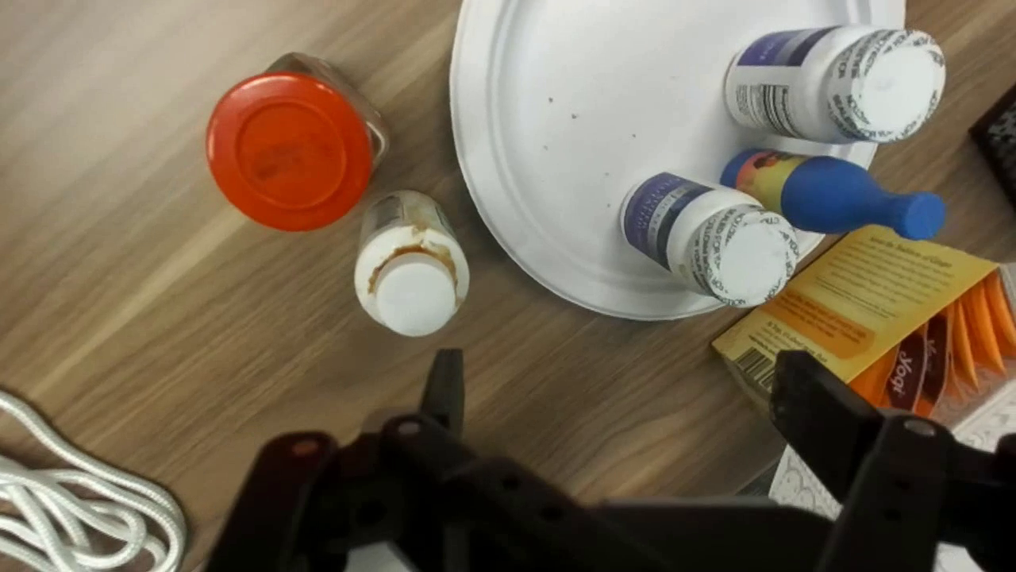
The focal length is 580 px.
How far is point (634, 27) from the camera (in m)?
0.269
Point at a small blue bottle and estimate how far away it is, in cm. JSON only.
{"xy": [816, 189], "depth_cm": 23.8}
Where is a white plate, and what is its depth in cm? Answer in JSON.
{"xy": [587, 76], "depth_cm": 27.3}
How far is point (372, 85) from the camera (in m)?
0.257
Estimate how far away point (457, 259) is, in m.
0.213
